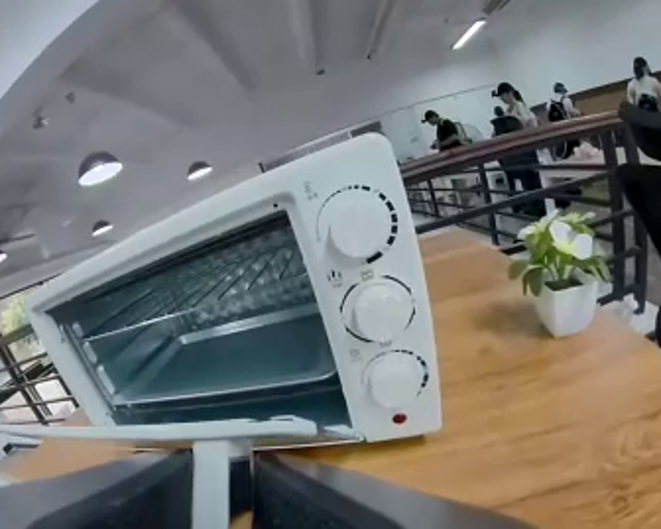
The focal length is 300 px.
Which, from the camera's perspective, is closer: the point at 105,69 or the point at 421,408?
the point at 421,408

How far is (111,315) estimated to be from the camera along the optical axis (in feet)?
1.130

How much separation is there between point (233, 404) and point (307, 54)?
5.766 metres

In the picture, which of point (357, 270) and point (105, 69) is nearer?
point (357, 270)

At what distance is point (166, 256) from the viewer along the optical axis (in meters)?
0.230

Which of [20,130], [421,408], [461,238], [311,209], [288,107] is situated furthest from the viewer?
[288,107]

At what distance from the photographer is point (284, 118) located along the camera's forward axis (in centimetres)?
558.1

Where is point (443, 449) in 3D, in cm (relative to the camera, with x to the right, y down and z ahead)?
(11.8, 16.9, 26.0)

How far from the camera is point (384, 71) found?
5.400 m

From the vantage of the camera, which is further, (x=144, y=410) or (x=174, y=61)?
(x=174, y=61)

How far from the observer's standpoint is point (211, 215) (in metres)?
0.208

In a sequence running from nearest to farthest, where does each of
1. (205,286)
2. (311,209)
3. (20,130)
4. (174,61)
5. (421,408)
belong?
1. (311,209)
2. (421,408)
3. (205,286)
4. (20,130)
5. (174,61)

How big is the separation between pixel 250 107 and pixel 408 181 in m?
5.295

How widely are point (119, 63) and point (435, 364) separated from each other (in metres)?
4.164

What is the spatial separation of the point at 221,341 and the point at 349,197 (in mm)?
352

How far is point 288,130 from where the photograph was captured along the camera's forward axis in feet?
18.779

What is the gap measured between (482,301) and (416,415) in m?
0.330

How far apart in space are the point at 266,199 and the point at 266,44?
5.021 m

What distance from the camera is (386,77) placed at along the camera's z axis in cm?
545.4

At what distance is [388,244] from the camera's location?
213 millimetres

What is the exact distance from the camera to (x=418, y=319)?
228mm

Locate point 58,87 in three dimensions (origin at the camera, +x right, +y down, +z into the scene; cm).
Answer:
(-275.2, -214.4, 216.2)

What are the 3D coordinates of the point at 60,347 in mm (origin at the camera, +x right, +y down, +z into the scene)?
(-328, 97, 255)
